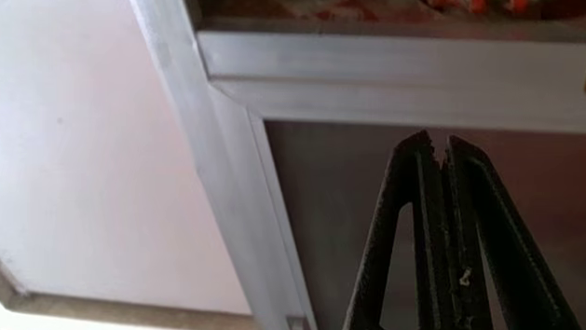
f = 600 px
Input: Compute the depth of the spot at pixel (372,35) in camera coordinates.
a: 201mm b: 380mm c: 107mm
Output: b
Input: camera to the spot at pixel (240,28) distance pls
a: 408mm b: 192mm
Output: a
Input: what is distance of the spot at pixel (307,53) to the camera
a: 399mm b: 267mm
Output: a
Input: How far are the spot at pixel (202,313) and the spot at pixel (307,53) from each other?
a: 857mm b: 402mm
Output: a
Input: If I'm looking through this camera, how far away is the spot at pixel (205,304)?
a: 2247mm b: 575mm c: 1137mm d: 4442mm
Output: c
Input: How far is the spot at pixel (141,263) from me, looking through this camera?
a: 1079mm b: 736mm c: 1583mm
Output: a
Input: distance camera the spot at pixel (202,313)
a: 2523mm b: 1162mm
Output: b
